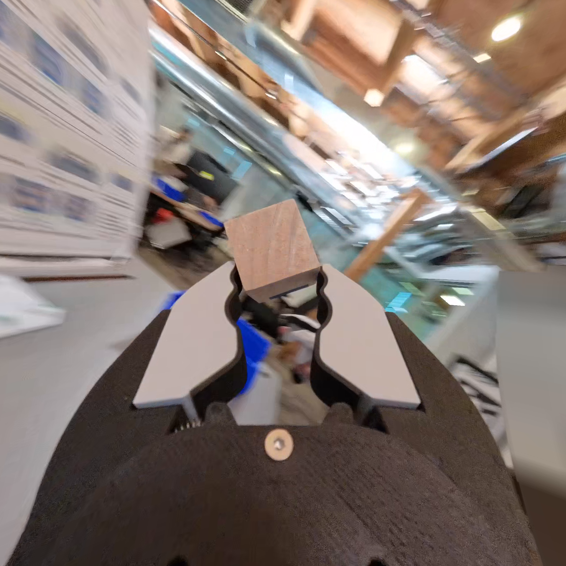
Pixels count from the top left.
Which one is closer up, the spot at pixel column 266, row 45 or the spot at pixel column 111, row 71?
the spot at pixel column 111, row 71

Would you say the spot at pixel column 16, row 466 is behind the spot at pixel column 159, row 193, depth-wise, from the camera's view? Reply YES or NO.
NO

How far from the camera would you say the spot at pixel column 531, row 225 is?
approx. 2.17 metres

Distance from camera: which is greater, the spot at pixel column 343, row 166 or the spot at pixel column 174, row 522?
the spot at pixel column 343, row 166

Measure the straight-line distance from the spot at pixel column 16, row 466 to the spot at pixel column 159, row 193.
approx. 2.69 metres

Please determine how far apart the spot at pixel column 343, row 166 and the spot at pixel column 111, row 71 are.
approx. 4.82 metres

